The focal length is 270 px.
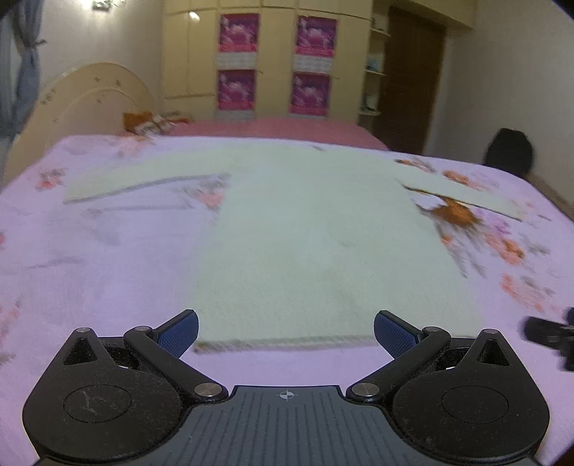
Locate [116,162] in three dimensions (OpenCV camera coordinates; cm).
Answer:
(-41.6, -21.5, 53.7)

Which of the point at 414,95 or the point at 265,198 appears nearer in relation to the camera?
the point at 265,198

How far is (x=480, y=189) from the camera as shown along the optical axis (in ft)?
2.076

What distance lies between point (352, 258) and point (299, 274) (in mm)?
84

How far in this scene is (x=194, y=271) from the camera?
333mm

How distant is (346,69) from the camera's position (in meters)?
2.236

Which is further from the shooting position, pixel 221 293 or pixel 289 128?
pixel 289 128

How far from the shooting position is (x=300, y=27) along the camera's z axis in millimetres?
1935

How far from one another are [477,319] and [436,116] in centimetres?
373.9

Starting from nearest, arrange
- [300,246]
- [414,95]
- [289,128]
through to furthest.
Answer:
[300,246] → [289,128] → [414,95]

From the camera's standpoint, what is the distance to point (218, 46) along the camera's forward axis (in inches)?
79.79

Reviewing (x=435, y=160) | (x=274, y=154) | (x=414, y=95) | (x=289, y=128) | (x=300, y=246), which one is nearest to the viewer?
(x=300, y=246)

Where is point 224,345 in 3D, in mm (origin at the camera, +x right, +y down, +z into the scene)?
(-63, 97, 255)

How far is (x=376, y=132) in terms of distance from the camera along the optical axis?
122.27 inches

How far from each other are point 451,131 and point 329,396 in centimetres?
369.1

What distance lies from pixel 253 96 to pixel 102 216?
8.263ft

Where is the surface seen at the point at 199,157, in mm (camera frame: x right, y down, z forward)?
(-210, -224, 599)

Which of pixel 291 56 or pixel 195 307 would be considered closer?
pixel 195 307

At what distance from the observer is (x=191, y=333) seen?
125 mm

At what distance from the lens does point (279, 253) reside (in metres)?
0.369

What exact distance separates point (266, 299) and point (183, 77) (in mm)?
2846

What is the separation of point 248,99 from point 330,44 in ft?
3.382

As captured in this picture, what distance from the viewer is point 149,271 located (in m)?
0.325
